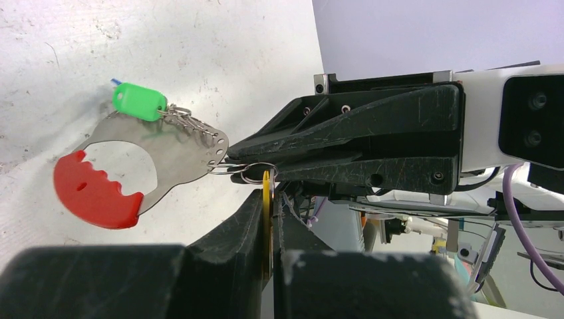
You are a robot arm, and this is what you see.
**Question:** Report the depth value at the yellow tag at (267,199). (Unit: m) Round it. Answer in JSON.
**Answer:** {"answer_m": 0.12}

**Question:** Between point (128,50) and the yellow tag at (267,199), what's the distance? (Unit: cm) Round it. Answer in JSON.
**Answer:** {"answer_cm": 25}

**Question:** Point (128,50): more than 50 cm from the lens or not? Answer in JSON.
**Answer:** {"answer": false}

